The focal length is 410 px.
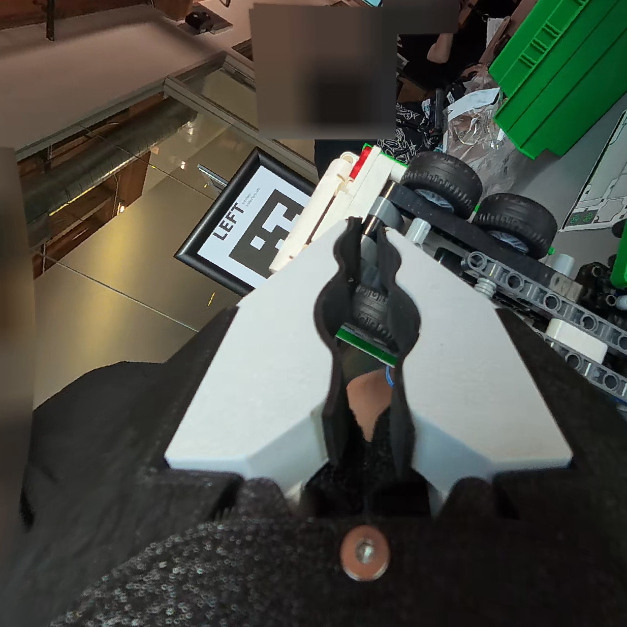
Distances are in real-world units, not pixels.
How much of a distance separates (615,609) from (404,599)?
23 mm

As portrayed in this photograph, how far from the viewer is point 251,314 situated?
9.7 cm

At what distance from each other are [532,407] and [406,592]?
3.7 cm

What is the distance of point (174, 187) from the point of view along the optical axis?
8.638ft

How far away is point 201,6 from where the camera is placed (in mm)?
4153

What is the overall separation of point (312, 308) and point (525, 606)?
0.065m

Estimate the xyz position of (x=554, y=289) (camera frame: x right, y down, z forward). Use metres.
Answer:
(0.087, -0.010, 0.135)

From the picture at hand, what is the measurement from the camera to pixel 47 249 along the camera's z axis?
13.236 feet

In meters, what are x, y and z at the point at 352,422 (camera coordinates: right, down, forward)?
(0.043, 0.105, 0.425)

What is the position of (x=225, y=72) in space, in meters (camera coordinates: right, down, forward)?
(-0.839, -2.405, 3.951)

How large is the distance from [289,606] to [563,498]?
0.039 metres

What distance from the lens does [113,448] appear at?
0.075 metres

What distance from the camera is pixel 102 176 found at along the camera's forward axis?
138.17 inches

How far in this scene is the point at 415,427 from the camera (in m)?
0.070

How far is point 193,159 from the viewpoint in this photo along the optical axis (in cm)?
283.4

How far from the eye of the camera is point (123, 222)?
2.333 m
